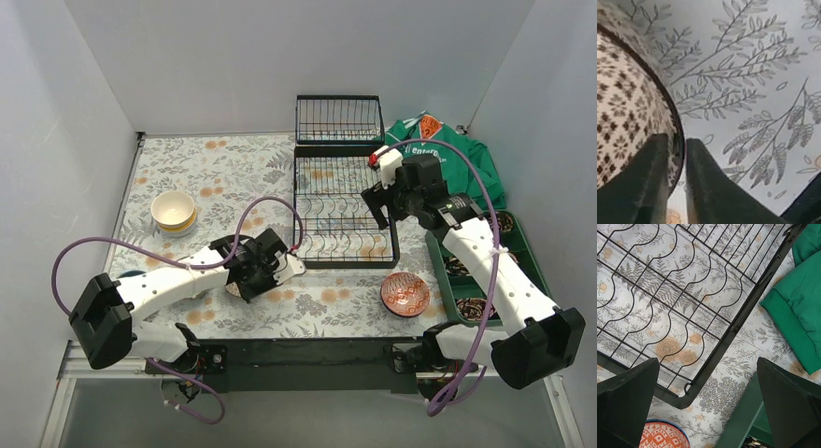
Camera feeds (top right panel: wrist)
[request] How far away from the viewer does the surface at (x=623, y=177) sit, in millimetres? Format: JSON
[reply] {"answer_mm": 105}
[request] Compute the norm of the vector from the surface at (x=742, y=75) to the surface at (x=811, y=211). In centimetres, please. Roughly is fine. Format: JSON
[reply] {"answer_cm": 11}
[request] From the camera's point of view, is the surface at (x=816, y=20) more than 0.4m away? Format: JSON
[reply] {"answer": false}
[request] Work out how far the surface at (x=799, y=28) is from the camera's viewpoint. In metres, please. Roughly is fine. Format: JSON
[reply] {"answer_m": 0.19}
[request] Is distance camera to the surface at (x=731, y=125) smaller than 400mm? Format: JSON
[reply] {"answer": true}
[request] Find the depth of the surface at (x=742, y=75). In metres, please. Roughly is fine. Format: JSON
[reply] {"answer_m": 0.20}
